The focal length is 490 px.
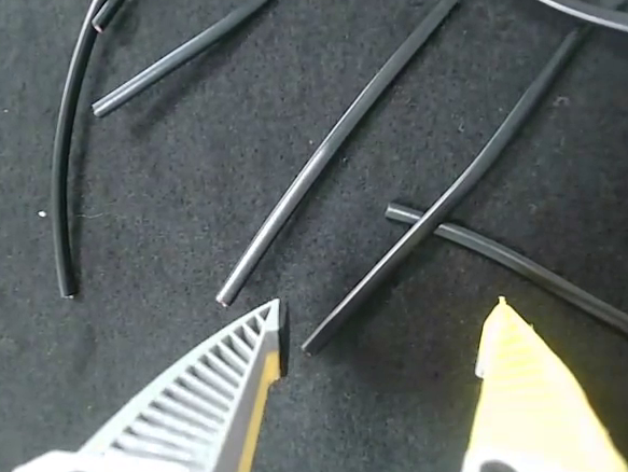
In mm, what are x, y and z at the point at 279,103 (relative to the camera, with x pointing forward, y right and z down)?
(145, -10, -39)

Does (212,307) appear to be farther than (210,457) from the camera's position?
Yes

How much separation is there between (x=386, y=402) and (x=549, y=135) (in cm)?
8.1

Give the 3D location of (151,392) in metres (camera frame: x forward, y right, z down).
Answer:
(0.091, -0.030, 0.029)

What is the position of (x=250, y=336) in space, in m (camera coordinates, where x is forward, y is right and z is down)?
(0.108, -0.014, 0.022)

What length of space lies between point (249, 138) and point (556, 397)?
0.104 metres

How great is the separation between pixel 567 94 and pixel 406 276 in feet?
0.201

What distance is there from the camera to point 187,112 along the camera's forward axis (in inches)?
6.03

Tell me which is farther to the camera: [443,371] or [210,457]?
[443,371]

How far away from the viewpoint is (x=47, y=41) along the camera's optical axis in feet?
0.556

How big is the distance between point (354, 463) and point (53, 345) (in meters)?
0.103

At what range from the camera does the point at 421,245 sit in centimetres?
13.1

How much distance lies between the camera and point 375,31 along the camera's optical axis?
0.139 metres

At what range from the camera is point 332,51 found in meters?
0.142

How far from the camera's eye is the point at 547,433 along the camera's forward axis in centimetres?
8.3

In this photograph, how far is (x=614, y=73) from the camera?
0.123 meters

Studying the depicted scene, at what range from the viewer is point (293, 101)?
5.68 inches

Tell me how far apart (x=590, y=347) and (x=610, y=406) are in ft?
0.047

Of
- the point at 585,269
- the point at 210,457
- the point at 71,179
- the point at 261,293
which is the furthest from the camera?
the point at 71,179

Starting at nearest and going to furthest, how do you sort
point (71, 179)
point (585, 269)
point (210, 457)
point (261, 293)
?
point (210, 457), point (585, 269), point (261, 293), point (71, 179)

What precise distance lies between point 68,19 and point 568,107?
160mm

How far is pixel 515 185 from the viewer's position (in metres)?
0.127
